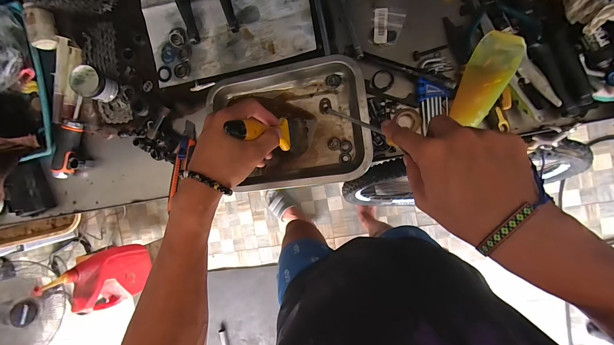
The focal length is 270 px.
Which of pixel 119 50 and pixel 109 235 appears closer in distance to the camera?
pixel 119 50

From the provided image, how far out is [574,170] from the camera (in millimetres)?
771

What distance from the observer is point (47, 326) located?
158.5 cm

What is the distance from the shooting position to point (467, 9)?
0.415 metres

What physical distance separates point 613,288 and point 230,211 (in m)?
1.436

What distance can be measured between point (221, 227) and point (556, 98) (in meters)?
1.427

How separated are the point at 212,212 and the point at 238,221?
1.219 meters

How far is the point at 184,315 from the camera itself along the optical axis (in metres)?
0.286

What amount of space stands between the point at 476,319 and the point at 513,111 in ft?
1.051

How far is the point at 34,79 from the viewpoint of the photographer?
521 millimetres

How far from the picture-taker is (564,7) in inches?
14.47

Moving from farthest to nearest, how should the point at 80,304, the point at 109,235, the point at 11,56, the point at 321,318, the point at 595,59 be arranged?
1. the point at 109,235
2. the point at 80,304
3. the point at 11,56
4. the point at 595,59
5. the point at 321,318

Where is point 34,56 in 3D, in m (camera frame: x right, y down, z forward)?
(-0.522, -0.222, 0.524)

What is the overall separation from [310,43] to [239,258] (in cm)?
129.0

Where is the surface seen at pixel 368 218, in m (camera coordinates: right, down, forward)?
(0.266, 0.201, 1.190)

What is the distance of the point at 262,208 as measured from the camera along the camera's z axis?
1.433 metres

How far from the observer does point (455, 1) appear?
0.419 meters

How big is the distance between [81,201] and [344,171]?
0.541 m

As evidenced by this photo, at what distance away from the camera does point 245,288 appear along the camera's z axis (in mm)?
1490

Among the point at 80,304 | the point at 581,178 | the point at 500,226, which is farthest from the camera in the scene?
the point at 581,178

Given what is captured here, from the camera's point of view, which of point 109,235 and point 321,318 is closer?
point 321,318

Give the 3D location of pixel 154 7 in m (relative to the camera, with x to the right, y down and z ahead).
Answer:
(-0.271, -0.294, 0.487)
